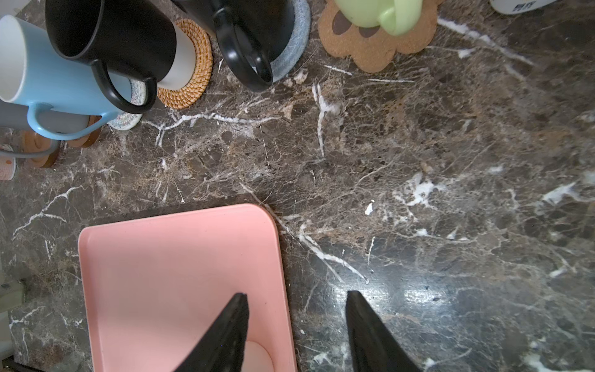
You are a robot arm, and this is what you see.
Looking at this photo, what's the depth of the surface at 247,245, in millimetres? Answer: ~250 mm.
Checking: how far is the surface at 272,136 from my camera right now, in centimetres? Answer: ~23.7 cm.
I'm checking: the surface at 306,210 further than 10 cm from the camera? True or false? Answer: True.
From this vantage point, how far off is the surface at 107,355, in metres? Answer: ~0.357 m.
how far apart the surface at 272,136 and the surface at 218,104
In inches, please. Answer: ~3.4 in.
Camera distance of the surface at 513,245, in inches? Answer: ~6.5 in.
